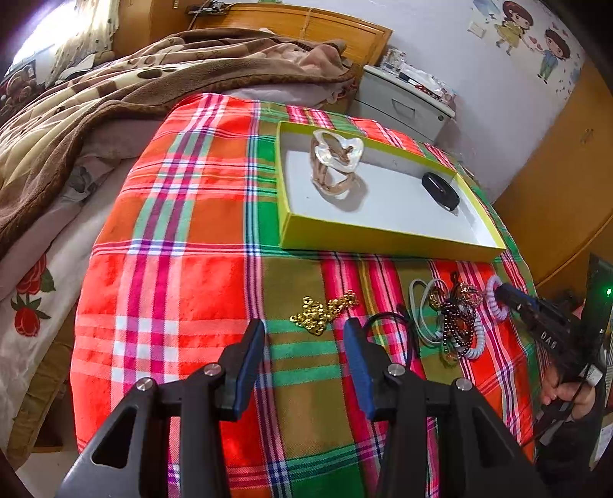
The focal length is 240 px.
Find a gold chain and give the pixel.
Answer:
[324,308]

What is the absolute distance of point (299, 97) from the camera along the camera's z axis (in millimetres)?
526

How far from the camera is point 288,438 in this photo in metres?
0.100

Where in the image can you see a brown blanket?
(115,96)

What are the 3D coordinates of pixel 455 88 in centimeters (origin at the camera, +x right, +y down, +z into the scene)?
(82.7, -95.0, 80.2)

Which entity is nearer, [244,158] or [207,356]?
[207,356]

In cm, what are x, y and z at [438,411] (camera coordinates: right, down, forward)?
(4.9, 5.3, 6.2)

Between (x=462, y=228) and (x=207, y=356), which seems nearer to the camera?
(x=207, y=356)

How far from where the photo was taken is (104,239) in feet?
0.420

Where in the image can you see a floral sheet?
[35,299]

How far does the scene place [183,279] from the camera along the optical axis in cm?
13.2

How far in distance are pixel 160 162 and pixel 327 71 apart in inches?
29.72

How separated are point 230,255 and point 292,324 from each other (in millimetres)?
60

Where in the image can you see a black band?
[441, 190]

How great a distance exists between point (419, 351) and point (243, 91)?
0.554 m

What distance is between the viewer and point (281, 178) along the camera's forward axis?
161 mm

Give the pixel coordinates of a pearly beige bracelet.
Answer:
(337,161)

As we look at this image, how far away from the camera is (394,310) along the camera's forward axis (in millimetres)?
164

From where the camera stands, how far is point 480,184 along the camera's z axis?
42.90 inches

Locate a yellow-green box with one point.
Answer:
[383,238]

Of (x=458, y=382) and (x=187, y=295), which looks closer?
(x=458, y=382)

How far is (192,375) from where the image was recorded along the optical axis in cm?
7.1

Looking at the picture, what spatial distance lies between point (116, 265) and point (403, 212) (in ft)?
0.863
